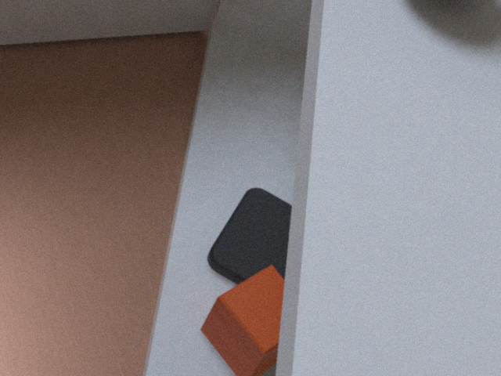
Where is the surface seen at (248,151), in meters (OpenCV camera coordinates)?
(-0.001, -0.024, 0.620)

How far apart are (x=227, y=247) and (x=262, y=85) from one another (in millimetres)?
146

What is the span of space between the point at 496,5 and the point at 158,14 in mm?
365

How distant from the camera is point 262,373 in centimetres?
52.8

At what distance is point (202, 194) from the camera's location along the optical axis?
1.929 feet

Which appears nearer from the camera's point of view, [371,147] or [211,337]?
[371,147]

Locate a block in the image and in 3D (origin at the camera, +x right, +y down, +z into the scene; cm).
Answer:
(248, 323), at (-0.1, 7.1, 49.7)

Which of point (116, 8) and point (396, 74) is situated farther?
point (116, 8)

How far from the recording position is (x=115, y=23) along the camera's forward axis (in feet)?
2.13

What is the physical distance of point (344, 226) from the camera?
0.25 meters

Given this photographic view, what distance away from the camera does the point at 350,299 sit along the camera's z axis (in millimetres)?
238

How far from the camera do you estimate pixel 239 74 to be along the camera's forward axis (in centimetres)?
65.9

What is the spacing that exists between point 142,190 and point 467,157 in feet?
1.12

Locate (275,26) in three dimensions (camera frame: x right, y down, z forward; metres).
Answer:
(0.017, -0.114, 0.673)

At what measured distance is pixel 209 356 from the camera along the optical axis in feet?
1.72

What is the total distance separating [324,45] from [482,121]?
5.4 centimetres

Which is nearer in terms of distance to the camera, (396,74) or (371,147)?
(371,147)

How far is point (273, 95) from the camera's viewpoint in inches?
25.85
